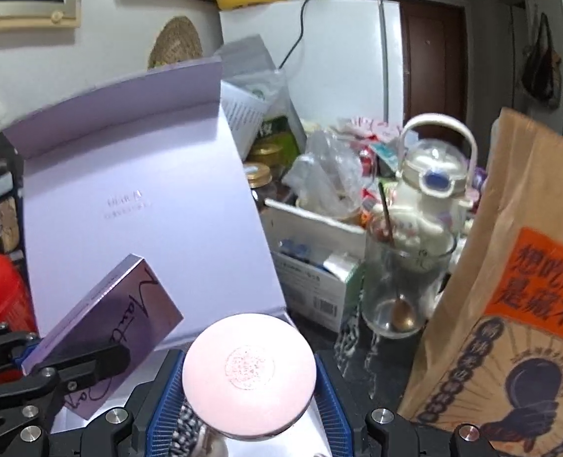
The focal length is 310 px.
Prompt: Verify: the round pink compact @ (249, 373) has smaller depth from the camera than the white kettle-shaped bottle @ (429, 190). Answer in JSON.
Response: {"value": true}

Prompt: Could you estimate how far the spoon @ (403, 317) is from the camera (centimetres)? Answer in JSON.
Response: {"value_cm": 28.3}

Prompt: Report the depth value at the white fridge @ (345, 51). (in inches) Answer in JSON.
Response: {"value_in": 28.6}

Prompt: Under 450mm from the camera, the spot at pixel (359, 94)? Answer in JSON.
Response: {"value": false}

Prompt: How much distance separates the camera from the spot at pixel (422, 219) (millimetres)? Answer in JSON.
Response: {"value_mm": 308}

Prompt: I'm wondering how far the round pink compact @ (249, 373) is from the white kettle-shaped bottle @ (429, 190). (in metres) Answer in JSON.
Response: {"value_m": 0.282}

